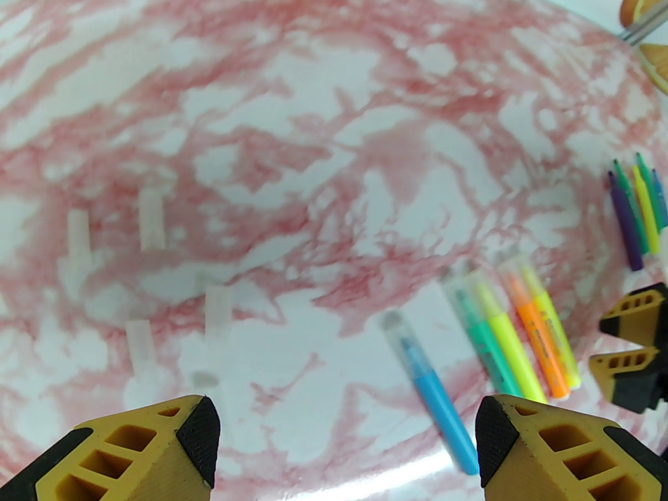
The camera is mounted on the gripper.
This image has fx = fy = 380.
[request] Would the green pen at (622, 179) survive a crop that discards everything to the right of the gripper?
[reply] no
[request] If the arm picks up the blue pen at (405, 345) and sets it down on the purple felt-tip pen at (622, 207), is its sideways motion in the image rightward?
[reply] yes
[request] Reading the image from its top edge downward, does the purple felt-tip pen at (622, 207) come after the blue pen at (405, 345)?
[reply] no
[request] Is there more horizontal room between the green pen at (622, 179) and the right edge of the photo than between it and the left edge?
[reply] no
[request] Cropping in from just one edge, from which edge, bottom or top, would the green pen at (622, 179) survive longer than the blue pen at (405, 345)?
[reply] bottom
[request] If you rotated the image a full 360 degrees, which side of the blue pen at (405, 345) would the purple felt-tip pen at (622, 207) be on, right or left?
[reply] right
